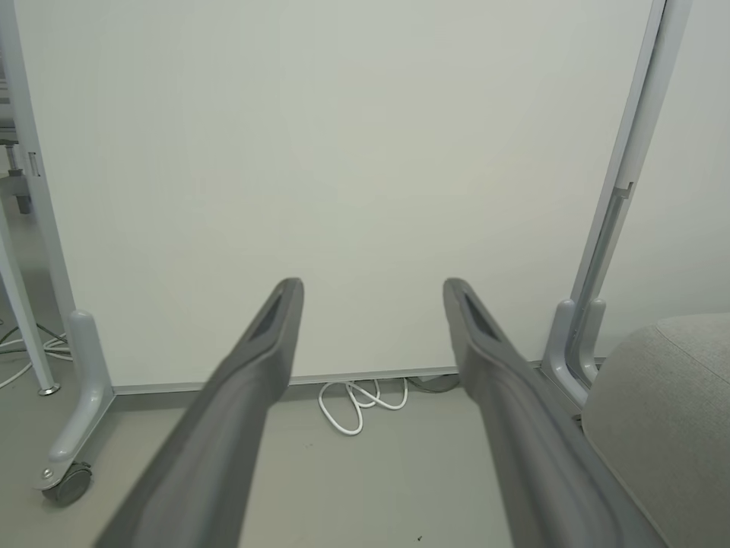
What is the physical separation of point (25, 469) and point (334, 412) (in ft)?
1.790

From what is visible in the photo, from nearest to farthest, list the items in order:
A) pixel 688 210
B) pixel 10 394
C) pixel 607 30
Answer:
pixel 607 30, pixel 688 210, pixel 10 394

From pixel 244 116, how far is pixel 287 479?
0.604m

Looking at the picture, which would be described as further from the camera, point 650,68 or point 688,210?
point 688,210

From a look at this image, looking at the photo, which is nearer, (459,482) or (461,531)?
(461,531)

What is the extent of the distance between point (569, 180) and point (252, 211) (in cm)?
57.9

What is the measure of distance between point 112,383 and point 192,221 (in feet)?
1.229

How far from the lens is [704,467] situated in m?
0.396

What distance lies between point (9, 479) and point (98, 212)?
47.9 cm

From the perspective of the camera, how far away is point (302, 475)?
0.664 metres

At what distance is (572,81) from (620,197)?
0.846 feet

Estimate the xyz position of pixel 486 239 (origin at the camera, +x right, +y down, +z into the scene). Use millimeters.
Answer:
(235, -67, 703)

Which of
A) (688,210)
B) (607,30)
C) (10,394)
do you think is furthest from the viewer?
(10,394)

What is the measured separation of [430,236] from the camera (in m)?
0.685

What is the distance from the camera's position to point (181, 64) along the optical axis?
0.526 metres

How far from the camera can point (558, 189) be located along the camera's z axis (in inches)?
26.66

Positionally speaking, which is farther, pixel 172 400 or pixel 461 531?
pixel 172 400

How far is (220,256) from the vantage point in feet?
2.142

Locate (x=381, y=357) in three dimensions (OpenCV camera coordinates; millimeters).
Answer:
(37, 175, 786)

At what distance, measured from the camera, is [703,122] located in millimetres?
645

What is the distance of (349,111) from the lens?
1.900ft

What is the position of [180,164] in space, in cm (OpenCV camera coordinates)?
(-28.4, -17.0, 58.3)

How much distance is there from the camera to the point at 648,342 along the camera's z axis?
0.519 metres
